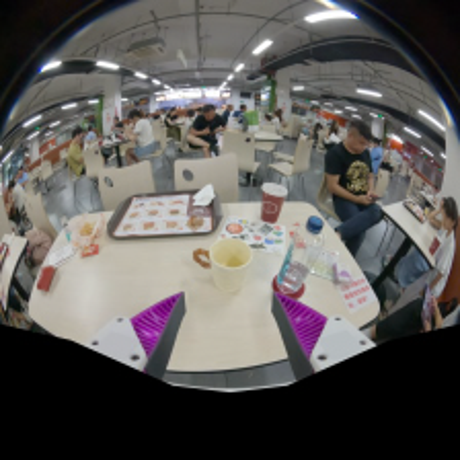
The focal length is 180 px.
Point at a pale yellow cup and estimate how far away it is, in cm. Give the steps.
Location: (231, 259)
Edge pixels: (214, 244), (243, 279)
Apparent size = √((243 - 214)² + (279 - 244)²) = 45 px
Real size ≈ 10.0 cm
Depth = focal length × real size / apparent size = 180 × 10.0 / 45 = 40.0 cm
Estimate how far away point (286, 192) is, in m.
0.578
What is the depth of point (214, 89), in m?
5.664
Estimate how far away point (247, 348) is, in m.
0.305
